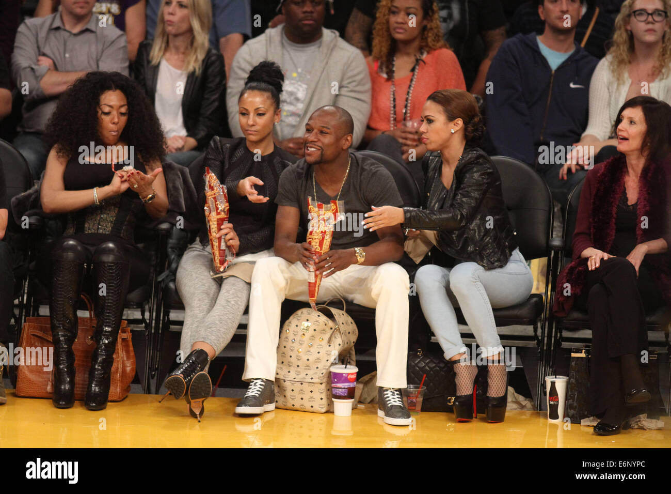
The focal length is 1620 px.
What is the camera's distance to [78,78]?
812 cm

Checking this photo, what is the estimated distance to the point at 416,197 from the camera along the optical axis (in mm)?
8172

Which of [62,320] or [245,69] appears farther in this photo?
[245,69]

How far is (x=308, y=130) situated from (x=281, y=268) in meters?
0.75

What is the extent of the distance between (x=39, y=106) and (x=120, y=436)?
4059mm

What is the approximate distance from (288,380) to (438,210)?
3.39 feet

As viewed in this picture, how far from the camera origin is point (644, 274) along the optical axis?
7410 millimetres

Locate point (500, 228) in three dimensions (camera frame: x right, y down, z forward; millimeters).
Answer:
(768, -85, 7508)

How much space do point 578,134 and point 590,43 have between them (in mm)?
1119

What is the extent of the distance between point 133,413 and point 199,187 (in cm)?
172

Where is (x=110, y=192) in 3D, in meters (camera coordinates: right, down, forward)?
(-1.02, -0.25, 7.33)

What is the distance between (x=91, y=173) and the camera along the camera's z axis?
7602mm

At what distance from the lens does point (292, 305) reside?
7777 millimetres

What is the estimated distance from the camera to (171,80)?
981 cm

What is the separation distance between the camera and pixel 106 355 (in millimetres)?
6910

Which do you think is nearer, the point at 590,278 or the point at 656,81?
the point at 590,278

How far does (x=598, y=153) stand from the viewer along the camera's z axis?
8.93 m

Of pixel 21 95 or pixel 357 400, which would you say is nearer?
pixel 357 400

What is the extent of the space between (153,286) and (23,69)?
261cm

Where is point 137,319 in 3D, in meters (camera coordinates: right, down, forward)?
(-1.11, 0.40, 9.01)

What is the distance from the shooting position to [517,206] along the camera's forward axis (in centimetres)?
808
